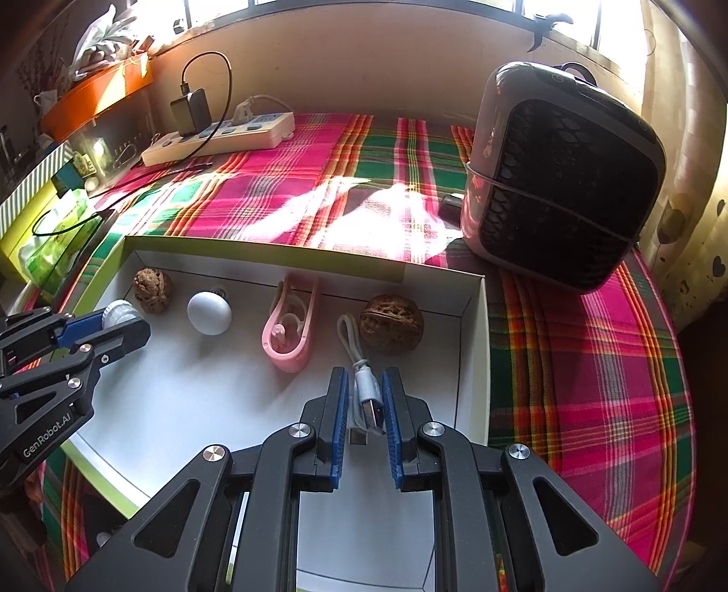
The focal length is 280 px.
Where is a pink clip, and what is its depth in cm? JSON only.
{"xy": [286, 336], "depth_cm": 12.7}
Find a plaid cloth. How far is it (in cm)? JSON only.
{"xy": [587, 379], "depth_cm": 12.6}
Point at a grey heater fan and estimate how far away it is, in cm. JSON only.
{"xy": [567, 169], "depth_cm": 9.7}
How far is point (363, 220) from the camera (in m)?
0.198
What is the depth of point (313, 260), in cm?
13.6
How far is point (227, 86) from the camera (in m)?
0.339
